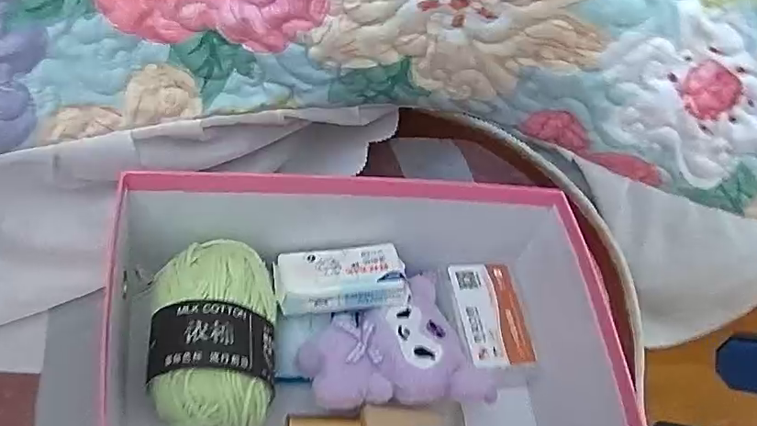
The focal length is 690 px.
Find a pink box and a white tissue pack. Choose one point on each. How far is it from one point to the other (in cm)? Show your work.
Pink box: at (603, 308), depth ≈ 33.8 cm
White tissue pack: at (341, 280), depth ≈ 37.8 cm
Gap across the image ≈ 13.9 cm
Depth gap = 37.8 − 33.8 = 4.0 cm
Total distance = √(gap across the image² + depth gap²) = √(13.9² + 4.0²) = 14.5 cm
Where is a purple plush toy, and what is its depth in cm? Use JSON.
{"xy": [394, 353], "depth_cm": 36.2}
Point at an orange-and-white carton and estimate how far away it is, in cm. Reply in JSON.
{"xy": [491, 322], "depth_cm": 39.9}
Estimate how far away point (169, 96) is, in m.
0.34
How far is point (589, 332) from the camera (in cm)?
35.1
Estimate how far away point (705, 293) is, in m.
0.41
